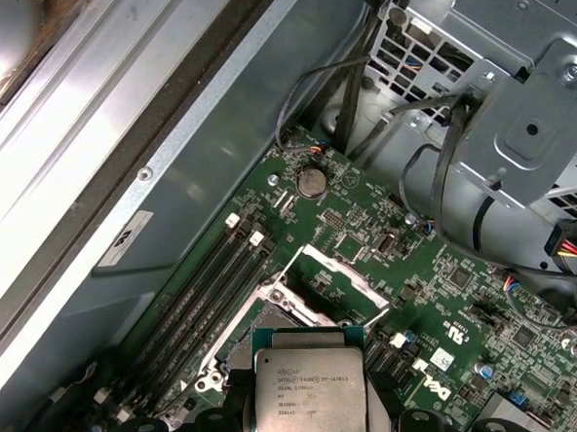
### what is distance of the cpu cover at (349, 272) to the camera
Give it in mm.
around 271 millimetres

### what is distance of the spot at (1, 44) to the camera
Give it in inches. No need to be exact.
around 11 inches

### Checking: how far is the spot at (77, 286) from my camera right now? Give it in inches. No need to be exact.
around 5 inches

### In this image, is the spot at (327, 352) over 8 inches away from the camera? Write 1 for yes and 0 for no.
0

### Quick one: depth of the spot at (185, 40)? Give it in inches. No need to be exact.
around 12 inches

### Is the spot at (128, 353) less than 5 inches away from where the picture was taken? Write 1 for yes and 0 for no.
0

